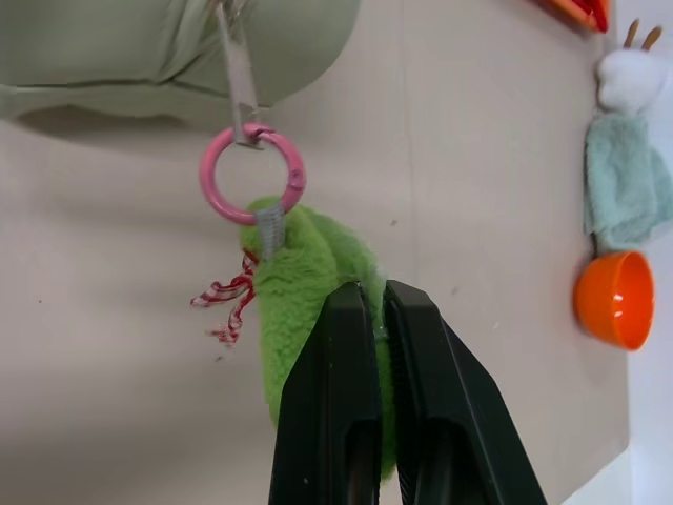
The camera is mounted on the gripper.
What depth does the camera see the green plush keychain @ [306, 305] at? Round it.
Answer:
9 cm
Tell me which of the surface at [304, 265] and the surface at [190, 34] sits nearer to the lens.
Answer:
the surface at [304, 265]
At what distance from the camera does the surface at [343, 383] appear? Round it.
Answer:
6 cm
Tell me if the surface at [392, 423] is beyond 17 cm from the camera. Write 1 for yes and 0 for no.
Answer:
0
Please report the distance between the lens and the surface at [58, 194]. Round it.
Answer:
18 cm
Which one is closer to the lens, the surface at [635, 486] or the surface at [291, 251], in this image?
Answer:
the surface at [291, 251]
Next, the distance between the green plush keychain @ [306, 305] and the surface at [190, 34]. Round it.
Answer:
9 cm
What's the spatial distance between the surface at [343, 383] and the surface at [291, 251]? Round it.
Answer:
4 cm
